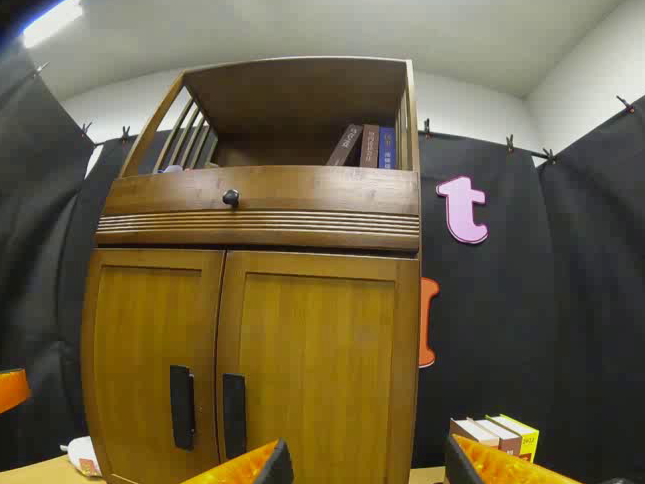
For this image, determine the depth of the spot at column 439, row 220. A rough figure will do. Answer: 1.14 metres.
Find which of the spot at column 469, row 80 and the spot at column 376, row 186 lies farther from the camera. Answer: The spot at column 469, row 80.
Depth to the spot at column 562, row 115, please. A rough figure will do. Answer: 1.70 metres.
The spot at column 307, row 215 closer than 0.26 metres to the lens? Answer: Nope.
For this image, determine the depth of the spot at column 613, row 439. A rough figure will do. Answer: 0.49 metres.
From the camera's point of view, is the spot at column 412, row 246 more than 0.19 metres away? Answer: Yep.
